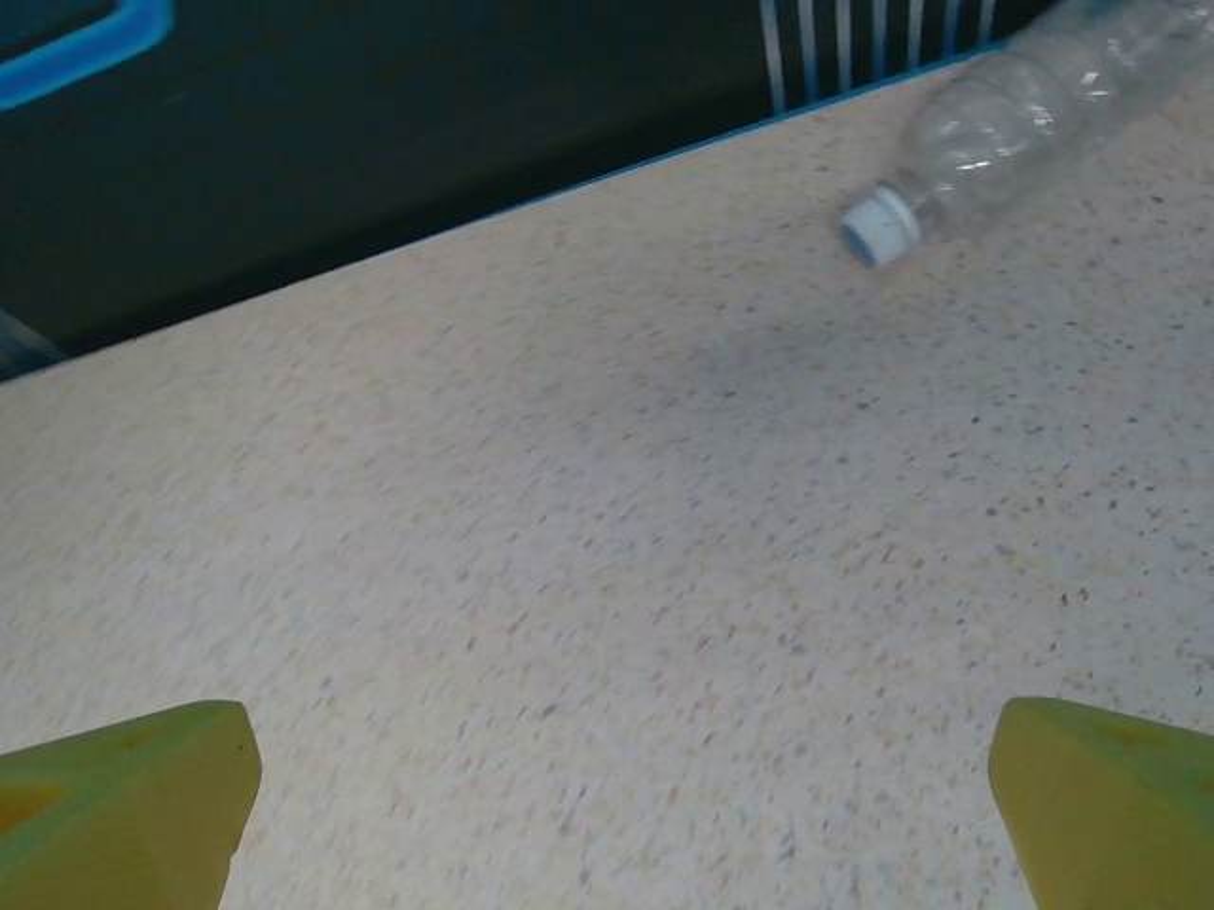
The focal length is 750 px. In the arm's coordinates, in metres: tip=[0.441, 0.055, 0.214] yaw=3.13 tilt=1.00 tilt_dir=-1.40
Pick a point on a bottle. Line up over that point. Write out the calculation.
Bottle: pixel (1093, 65)
Where the gripper would land: (772, 831)
Gap right in the picture ≈ 0.158 m
Gap up in the picture ≈ 0.258 m
Picture right, in the arm's axes = (cos(yaw), sin(yaw)) = (cos(3.13), sin(3.13)) = (-1.000, 0.012)
Picture up, in the arm's axes = (-sin(yaw), cos(yaw)) = (-0.012, -1.000)
Move = gap right × picture right + gap up × picture up = 0.158 × (-1.000, 0.012) + 0.258 × (-0.012, -1.000) = (-0.161, -0.256) m
New position = tip + move = (0.441, 0.055) + (-0.161, -0.256) = (0.280, -0.201) m
Length of the move = √((-0.161)² + (-0.256)²) = 0.302 m
Lined up already (within 0.02 m)? 0.302 ≥ 0.02, so no
